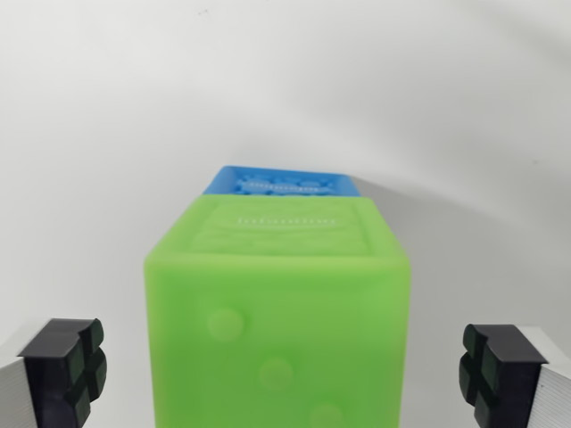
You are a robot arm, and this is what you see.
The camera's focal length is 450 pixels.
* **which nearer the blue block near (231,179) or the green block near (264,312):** The green block
